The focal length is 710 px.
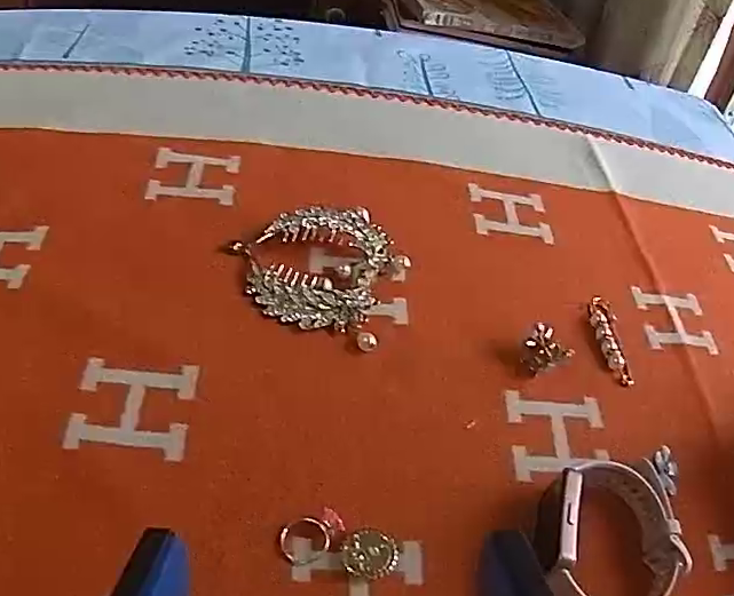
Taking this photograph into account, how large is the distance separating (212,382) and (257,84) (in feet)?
0.791

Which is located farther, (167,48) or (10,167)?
(167,48)

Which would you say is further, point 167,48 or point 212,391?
point 167,48

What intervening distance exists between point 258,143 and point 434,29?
0.585 meters

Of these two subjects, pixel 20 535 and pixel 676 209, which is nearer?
pixel 20 535

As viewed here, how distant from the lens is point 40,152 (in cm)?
35.7

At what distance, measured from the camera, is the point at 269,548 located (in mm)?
228

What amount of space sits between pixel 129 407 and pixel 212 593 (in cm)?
8.2

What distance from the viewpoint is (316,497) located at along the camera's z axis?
24.6 centimetres

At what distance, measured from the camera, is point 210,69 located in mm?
451

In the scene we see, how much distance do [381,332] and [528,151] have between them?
20.2cm

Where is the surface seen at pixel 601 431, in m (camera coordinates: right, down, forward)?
(0.104, 0.057, 0.293)

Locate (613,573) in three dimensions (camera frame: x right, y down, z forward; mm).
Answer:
(96, 104, 244)

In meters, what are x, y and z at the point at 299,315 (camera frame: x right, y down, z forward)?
(-0.029, 0.007, 0.303)

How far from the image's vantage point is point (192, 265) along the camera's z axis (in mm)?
316

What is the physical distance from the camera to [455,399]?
0.290m

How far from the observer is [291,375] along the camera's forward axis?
0.283 meters

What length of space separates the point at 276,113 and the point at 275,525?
0.877 ft

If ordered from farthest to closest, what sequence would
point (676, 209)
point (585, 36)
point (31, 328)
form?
point (585, 36) > point (676, 209) > point (31, 328)

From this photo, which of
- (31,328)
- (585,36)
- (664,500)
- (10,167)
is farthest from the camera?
(585,36)

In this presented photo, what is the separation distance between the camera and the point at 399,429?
0.274 metres

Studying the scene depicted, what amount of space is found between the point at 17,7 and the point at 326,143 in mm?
954

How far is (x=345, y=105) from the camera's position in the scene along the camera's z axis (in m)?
0.442
